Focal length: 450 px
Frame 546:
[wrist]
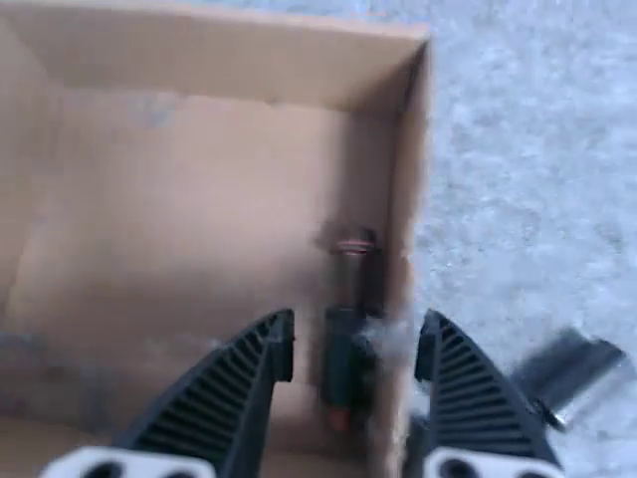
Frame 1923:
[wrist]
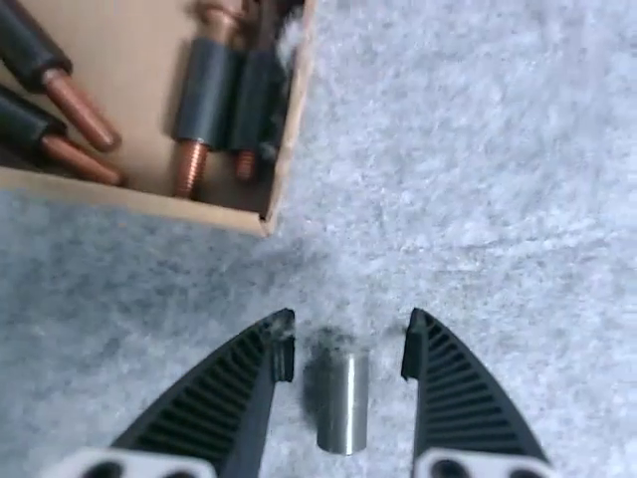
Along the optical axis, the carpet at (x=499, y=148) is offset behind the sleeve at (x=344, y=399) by 0.023m.
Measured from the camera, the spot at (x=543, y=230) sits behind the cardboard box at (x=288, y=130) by 0.051m.
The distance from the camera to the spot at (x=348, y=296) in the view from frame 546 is 0.171m.
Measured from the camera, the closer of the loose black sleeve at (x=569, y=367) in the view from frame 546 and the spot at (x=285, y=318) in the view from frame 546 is the spot at (x=285, y=318) in the view from frame 546.
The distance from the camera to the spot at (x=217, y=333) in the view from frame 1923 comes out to 0.164m.
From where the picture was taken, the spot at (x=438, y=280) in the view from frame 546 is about 0.181m away.
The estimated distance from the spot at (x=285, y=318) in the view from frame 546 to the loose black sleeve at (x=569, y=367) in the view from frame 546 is 0.114m.
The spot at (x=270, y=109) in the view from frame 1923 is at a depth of 0.153m.
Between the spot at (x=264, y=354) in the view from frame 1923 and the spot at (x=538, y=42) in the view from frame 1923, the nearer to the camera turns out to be the spot at (x=264, y=354) in the view from frame 1923.
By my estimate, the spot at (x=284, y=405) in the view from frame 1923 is 0.163m from the camera.
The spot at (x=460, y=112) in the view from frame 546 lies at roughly 0.196m from the camera.
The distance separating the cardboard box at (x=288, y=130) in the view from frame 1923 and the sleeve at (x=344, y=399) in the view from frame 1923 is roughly 0.089m.
